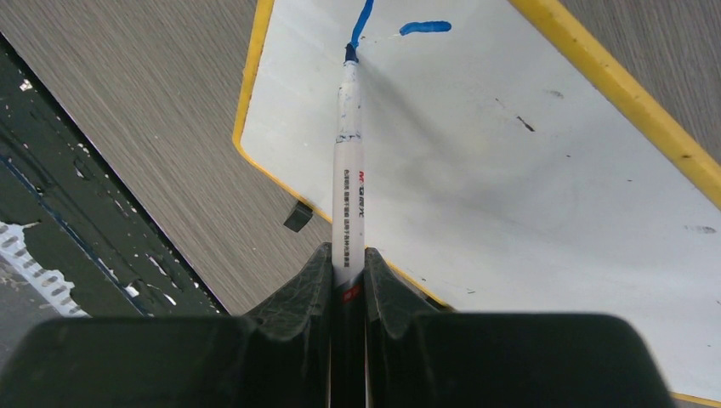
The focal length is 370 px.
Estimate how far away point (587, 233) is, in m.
0.14
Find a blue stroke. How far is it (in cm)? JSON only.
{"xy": [428, 25], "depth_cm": 10.4}
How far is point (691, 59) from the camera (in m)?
0.26
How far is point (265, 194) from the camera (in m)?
0.29
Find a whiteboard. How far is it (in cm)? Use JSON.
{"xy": [536, 216], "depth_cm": 14.7}
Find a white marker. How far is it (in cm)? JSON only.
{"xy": [349, 225], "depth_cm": 11.5}
